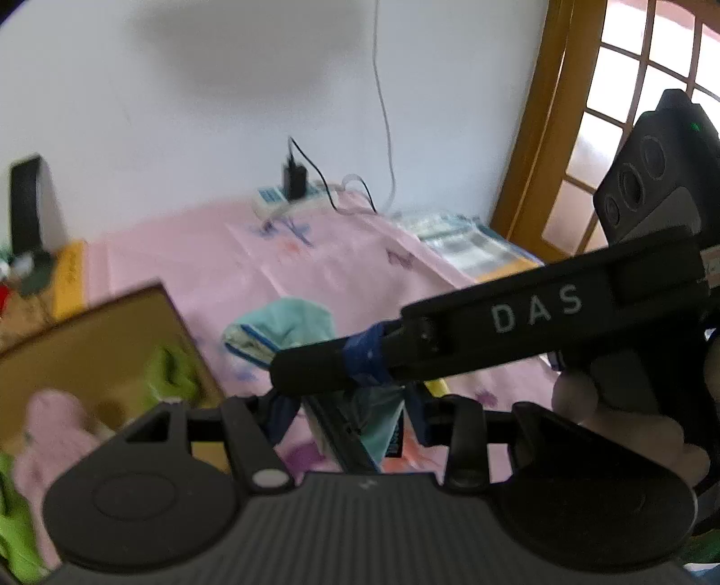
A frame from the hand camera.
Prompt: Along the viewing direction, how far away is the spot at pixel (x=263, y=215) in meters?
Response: Around 0.594 metres.

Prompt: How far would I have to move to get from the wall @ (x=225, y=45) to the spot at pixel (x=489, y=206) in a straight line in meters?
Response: Somewhere around 1.280 metres.

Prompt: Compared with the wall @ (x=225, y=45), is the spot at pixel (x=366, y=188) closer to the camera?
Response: no

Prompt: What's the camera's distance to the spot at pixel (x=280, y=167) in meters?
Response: The spot at pixel (x=280, y=167) sits about 0.676 metres away.

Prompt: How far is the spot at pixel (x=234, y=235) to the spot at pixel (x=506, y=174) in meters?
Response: It's about 1.264 metres.

